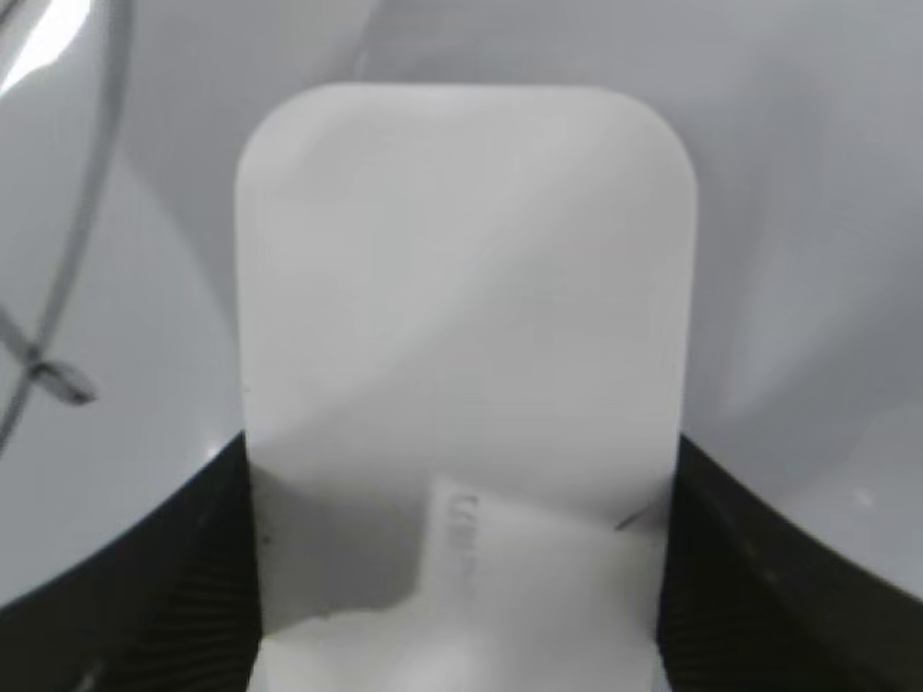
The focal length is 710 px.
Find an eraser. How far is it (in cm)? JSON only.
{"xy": [462, 317], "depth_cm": 9.3}
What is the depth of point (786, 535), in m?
0.08
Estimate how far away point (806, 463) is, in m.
0.14
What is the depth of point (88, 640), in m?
0.06
